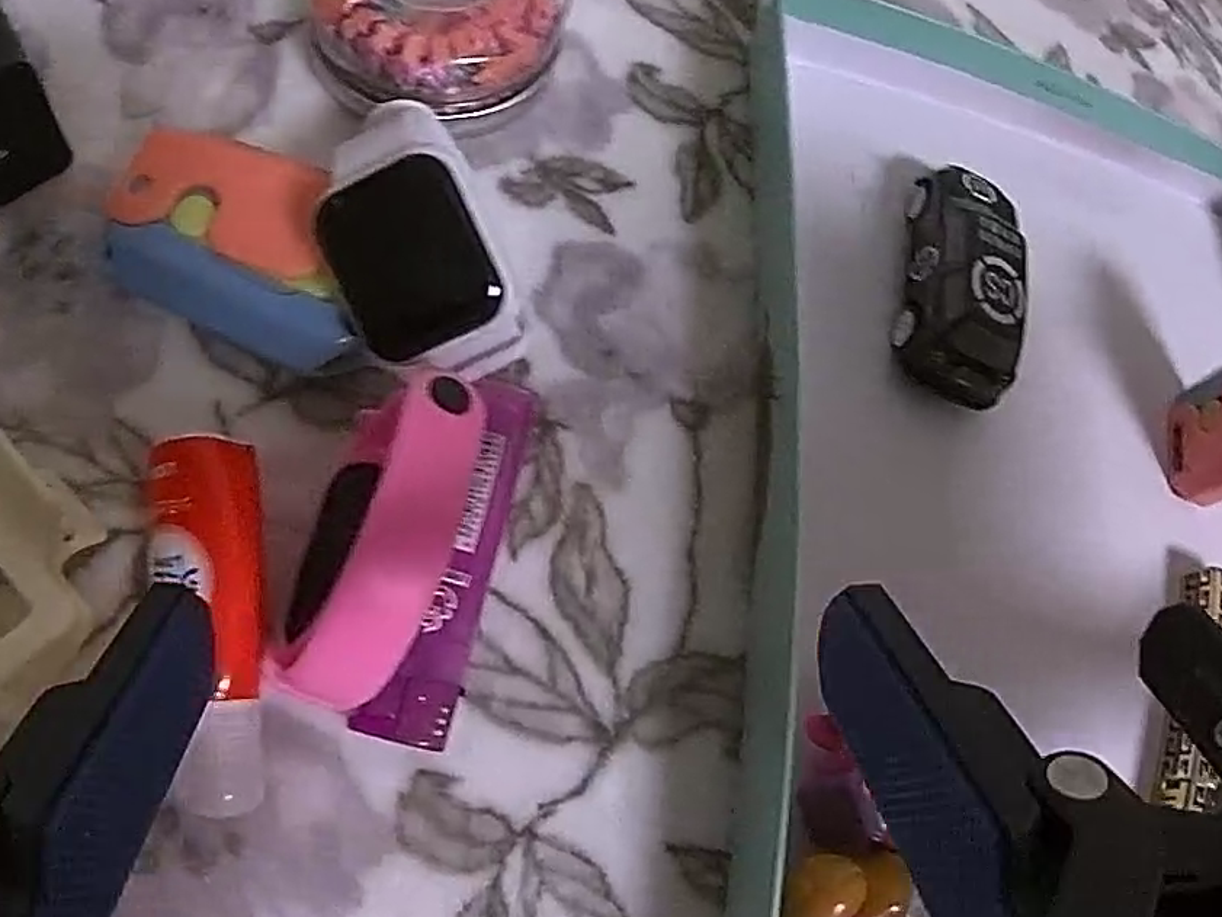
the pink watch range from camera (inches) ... 6
